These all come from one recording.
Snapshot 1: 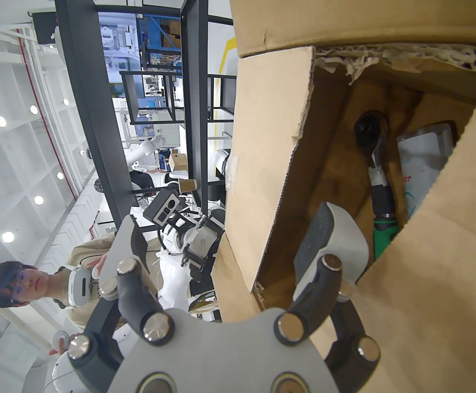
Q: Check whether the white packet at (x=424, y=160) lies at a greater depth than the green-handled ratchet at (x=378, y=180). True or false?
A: False.
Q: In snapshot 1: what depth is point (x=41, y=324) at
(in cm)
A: 239.2 cm.
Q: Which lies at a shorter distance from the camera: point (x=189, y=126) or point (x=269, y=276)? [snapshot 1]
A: Point (x=269, y=276).
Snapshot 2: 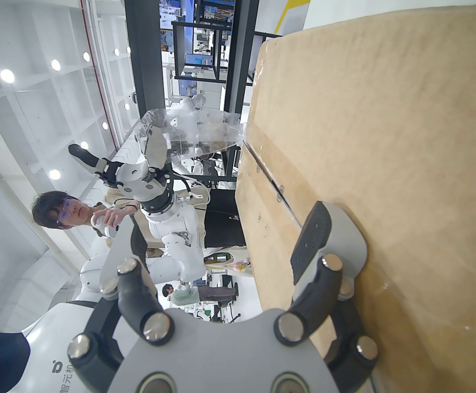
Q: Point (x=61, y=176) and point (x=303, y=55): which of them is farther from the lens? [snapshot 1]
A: Point (x=61, y=176).
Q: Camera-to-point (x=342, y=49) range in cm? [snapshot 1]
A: 7.7 cm.
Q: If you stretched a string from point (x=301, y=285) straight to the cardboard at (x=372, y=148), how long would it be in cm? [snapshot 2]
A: 6.9 cm.
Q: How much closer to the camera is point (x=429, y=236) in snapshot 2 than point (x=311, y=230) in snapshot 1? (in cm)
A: 3.4 cm.
